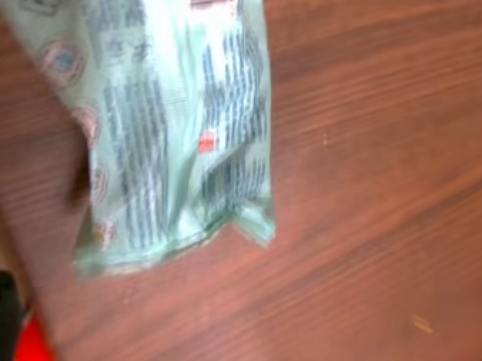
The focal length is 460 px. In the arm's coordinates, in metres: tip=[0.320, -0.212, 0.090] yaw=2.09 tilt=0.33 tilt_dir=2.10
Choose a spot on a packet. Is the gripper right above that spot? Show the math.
Packet: pixel (170, 76)
Spot straight below the gripper: (189, 151)
Offset right in the image ≈ -0.004 m
Offset up in the image ≈ 0.025 m
Image right, in the arm's axes = (cos(yaw), sin(yaw)) = (cos(2.09), sin(2.09)) = (-0.496, 0.868)
Image up, in the arm's axes = (-sin(yaw), cos(yaw)) = (-0.868, -0.496)
Move = offset right × image right + offset up × image up = -0.004 × (-0.496, 0.868) + 0.025 × (-0.868, -0.496) = (-0.020, -0.016) m
New position = tip + move = (0.320, -0.212) + (-0.020, -0.016) = (0.300, -0.228) m
Length of the move = √((-0.020)² + (-0.016)²) = 0.026 m
Lined up (within 0.02 m)? 0.026 ≥ 0.02, so no
